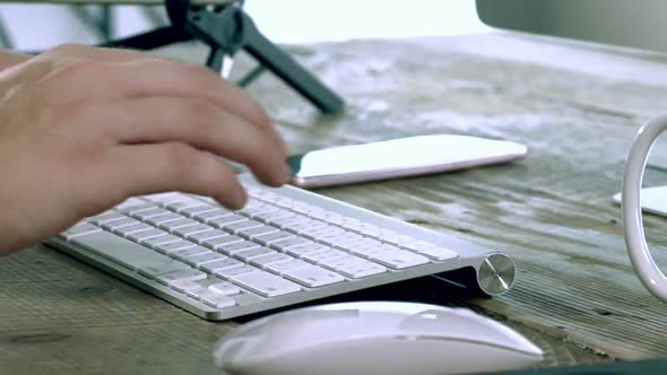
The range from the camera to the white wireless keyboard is 690 millimeters.
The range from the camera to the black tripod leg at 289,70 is 1137 millimeters.
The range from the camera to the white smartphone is 890 millimeters.
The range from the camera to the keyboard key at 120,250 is 705 millimeters.
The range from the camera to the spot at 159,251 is 699 millimeters.
